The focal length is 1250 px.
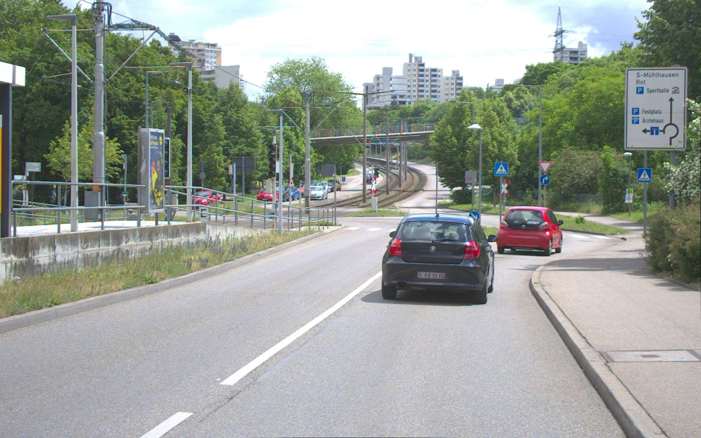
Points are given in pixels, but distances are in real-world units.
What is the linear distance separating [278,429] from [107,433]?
1.16 metres

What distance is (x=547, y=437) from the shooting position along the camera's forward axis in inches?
344

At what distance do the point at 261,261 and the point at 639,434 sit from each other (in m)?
21.0

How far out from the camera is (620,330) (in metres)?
15.2

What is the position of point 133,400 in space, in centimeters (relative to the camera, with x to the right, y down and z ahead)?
(-167, 144, 972)

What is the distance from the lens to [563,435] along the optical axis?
28.7 feet

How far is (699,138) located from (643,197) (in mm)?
47728

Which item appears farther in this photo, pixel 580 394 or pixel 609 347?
pixel 609 347

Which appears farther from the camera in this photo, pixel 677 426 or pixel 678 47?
pixel 678 47

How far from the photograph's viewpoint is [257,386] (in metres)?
10.7

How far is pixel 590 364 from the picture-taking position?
1261 centimetres

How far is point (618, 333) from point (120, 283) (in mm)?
8203

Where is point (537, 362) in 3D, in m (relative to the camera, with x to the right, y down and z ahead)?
(1.95, 1.52, 12.90)

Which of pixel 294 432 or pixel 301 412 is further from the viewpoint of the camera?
pixel 301 412

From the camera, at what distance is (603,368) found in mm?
11737

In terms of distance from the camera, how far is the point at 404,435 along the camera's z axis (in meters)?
8.69

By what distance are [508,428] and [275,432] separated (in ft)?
5.65

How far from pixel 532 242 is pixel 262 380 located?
26461 millimetres

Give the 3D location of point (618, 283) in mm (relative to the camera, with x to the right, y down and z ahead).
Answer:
(5090, 1292, 23555)

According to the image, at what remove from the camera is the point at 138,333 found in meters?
14.4

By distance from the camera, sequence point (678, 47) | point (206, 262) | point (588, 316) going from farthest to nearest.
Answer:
1. point (678, 47)
2. point (206, 262)
3. point (588, 316)

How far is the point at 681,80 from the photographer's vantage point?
2892cm

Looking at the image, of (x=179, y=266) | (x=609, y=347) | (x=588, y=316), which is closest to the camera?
(x=609, y=347)
